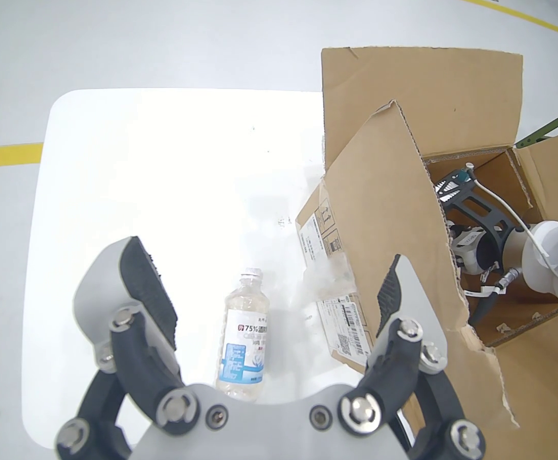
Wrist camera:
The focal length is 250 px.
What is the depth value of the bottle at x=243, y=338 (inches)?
roughly 12.0 in
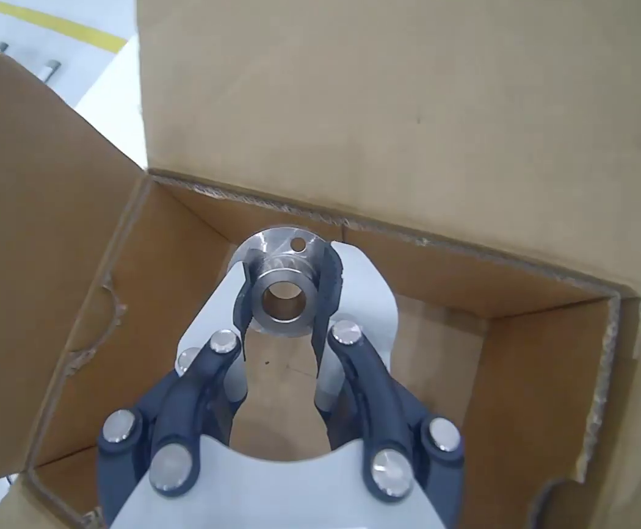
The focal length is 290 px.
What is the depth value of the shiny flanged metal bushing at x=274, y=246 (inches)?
roughly 5.0 in
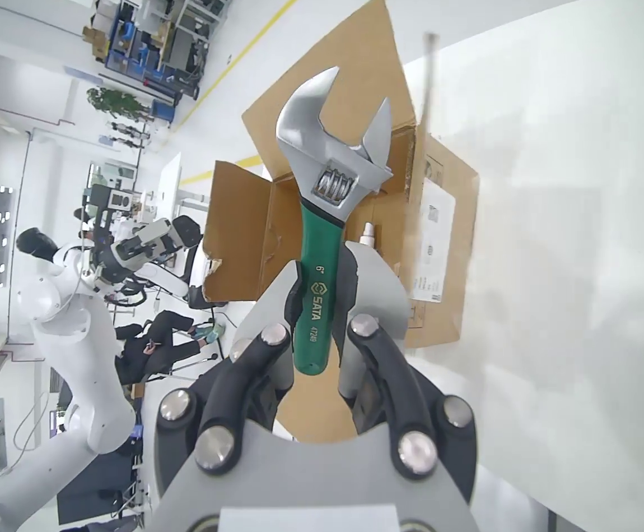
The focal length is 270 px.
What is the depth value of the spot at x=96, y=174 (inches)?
roughly 211.2 in
